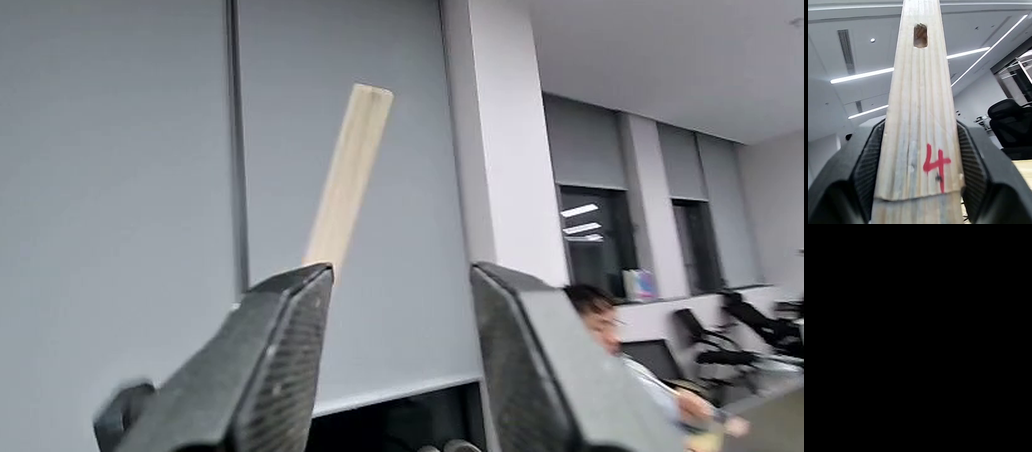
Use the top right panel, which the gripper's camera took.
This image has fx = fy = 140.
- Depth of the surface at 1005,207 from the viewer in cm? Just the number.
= 4.8
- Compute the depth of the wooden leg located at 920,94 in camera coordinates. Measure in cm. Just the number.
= 8.3
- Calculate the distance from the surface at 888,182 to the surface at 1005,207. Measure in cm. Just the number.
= 4.6
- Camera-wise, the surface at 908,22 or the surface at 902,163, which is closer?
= surface at 902,163
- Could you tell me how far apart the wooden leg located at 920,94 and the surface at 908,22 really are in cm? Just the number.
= 6.1
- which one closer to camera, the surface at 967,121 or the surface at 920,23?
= surface at 967,121
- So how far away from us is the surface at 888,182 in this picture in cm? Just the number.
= 6.1
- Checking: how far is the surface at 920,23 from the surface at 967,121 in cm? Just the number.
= 8.0
